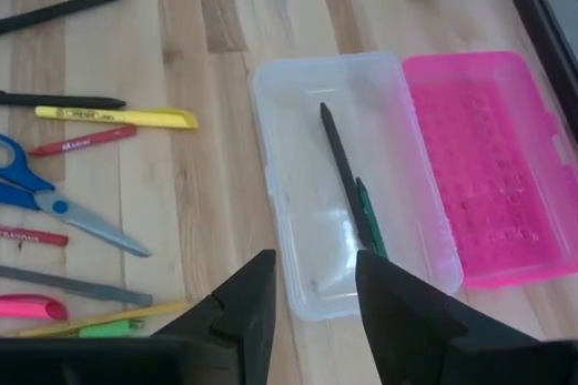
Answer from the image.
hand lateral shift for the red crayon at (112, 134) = left by 6 inches
